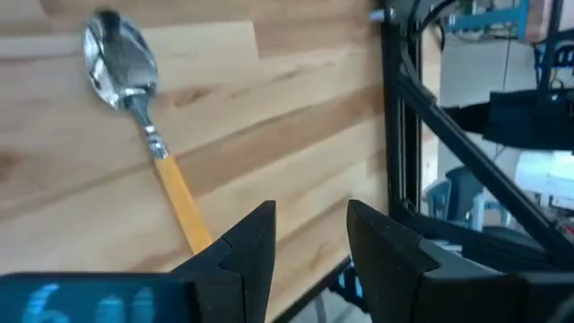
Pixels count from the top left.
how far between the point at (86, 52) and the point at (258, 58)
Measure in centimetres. About 13.5 centimetres
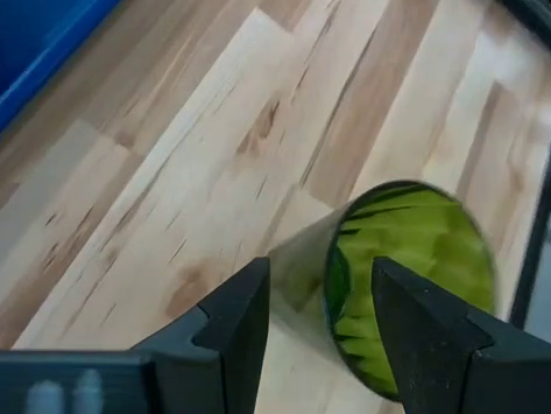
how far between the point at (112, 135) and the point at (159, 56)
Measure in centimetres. About 6.3 centimetres
